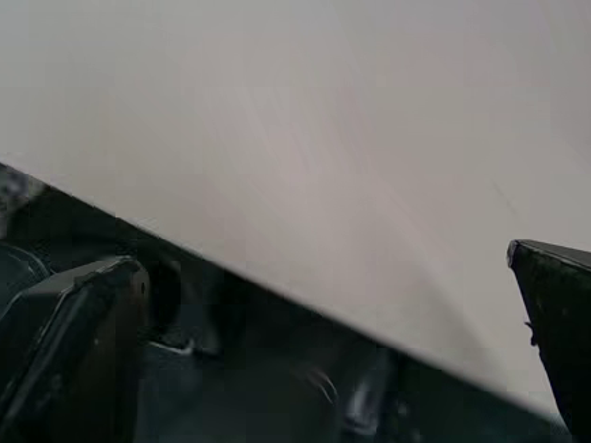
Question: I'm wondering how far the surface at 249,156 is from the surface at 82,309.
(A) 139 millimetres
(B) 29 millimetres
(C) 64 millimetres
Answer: A

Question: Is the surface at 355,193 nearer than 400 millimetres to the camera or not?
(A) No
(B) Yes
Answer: B

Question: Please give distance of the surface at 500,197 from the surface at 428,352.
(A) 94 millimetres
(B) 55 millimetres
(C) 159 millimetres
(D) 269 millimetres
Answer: B

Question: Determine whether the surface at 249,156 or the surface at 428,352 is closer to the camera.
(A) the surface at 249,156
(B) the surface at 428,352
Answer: B

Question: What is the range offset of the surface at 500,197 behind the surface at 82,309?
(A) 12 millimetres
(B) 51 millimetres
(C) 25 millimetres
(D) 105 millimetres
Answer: D

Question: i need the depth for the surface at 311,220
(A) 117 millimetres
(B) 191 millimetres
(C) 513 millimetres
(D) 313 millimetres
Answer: B

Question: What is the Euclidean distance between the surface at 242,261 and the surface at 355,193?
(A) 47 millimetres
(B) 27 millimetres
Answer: A

